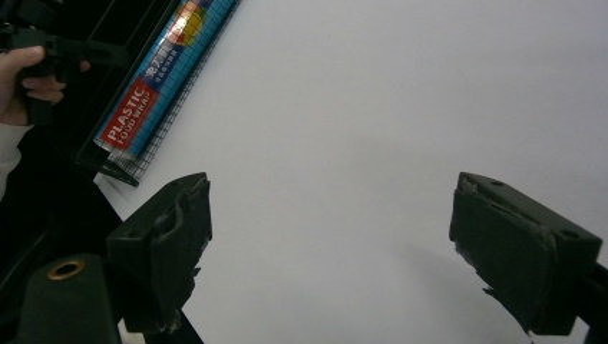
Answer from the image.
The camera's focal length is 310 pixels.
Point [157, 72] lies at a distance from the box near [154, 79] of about 1cm.
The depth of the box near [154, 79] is 44cm.
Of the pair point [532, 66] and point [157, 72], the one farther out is point [157, 72].
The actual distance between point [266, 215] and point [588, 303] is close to 21cm.
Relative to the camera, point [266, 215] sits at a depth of 26cm.
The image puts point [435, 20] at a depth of 23cm.
